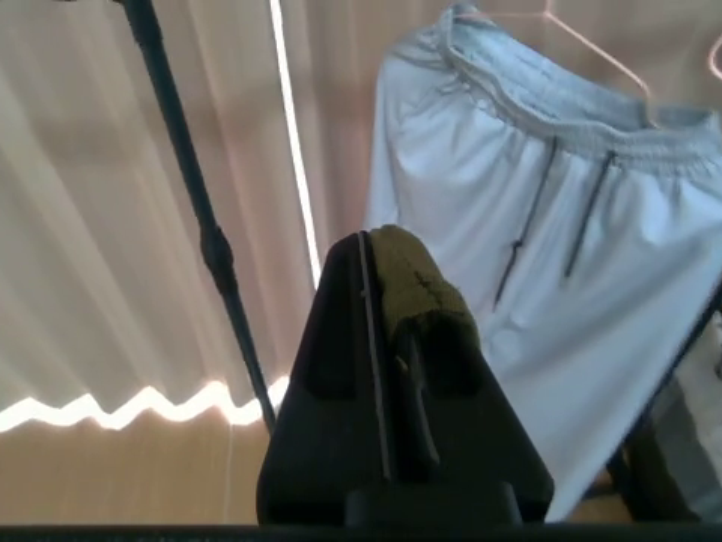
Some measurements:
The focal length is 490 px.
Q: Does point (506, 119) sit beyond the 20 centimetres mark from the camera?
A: yes
